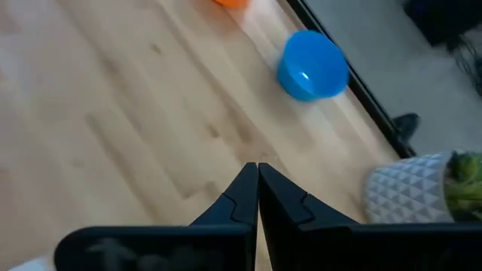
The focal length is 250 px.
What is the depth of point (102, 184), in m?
0.280
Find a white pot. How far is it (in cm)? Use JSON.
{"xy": [410, 197], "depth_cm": 32.5}
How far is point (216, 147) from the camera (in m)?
0.340
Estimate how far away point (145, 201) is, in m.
0.291
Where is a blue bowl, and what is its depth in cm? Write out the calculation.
Location: (312, 65)
Edges: (284, 45), (339, 94)
Span in pixels = √((339 − 284)² + (94 − 45)²) = 74 px
Real span ≈ 11.5 cm
Depth = focal length × real span ÷ span in pixels = 250 × 11.5 ÷ 74 = 38.9 cm
